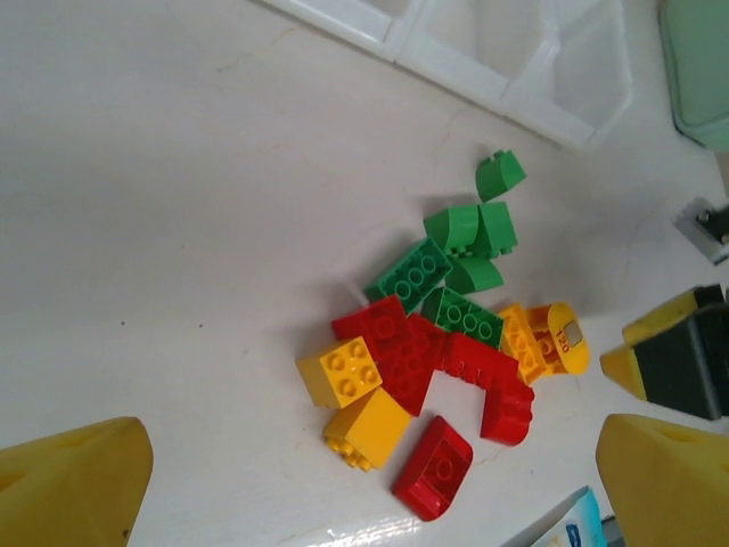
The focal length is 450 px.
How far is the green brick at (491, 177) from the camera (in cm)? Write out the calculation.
Physical size ≈ 4.1 cm
Edges: (476, 187), (518, 161)
Size in pixels = √((518 - 476)² + (187 - 161)²) = 49 px
Distance = focal length × physical size / size in pixels = 450 × 4.1 / 49 = 37.7 cm
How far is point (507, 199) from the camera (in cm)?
41.9
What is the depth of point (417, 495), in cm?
28.4
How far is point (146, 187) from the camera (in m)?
0.26
